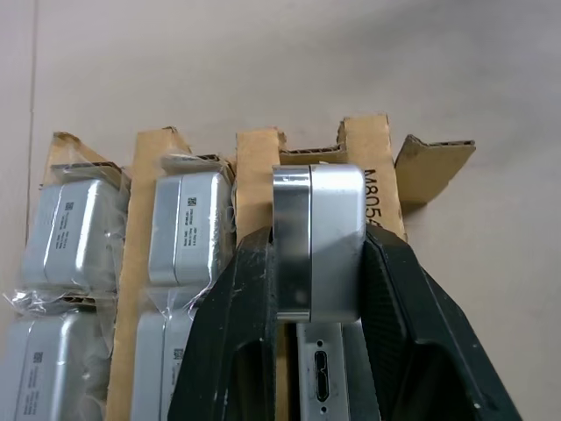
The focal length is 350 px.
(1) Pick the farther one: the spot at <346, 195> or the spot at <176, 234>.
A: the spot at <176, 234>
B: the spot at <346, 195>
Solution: A
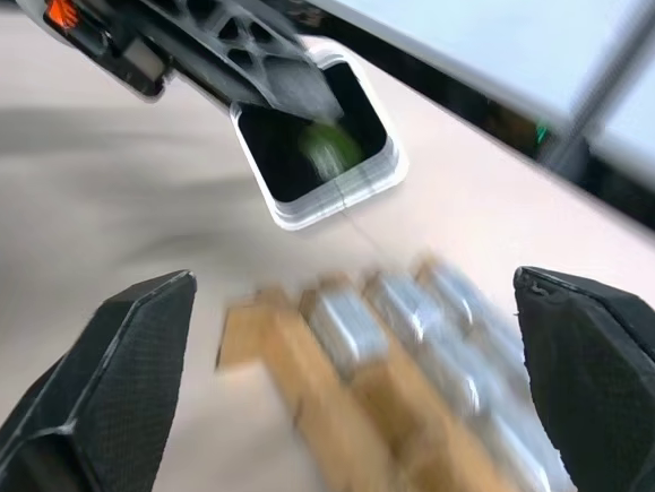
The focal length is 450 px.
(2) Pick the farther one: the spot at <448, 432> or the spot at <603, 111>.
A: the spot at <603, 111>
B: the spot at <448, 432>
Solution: A
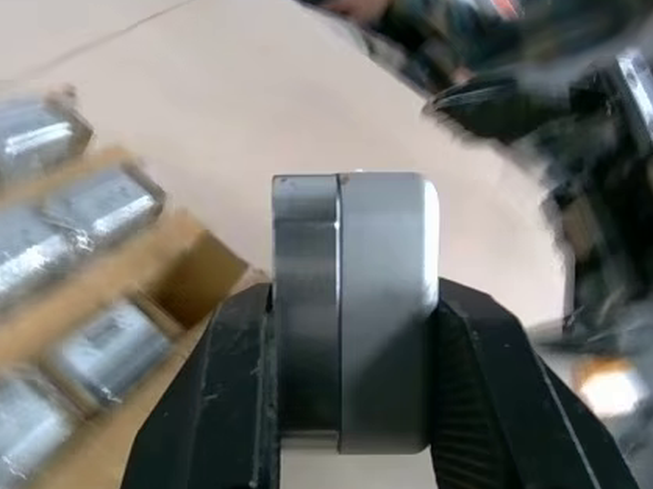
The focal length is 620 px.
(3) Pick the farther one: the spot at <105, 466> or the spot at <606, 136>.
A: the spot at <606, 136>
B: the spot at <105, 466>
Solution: A
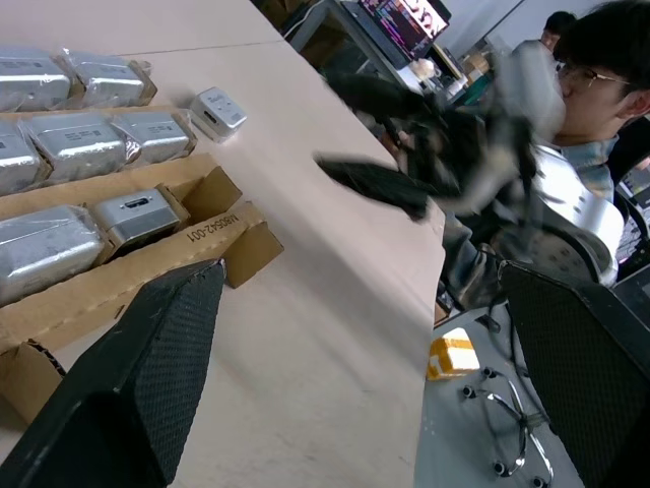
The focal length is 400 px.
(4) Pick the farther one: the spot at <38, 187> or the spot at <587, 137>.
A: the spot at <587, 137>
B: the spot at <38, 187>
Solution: A
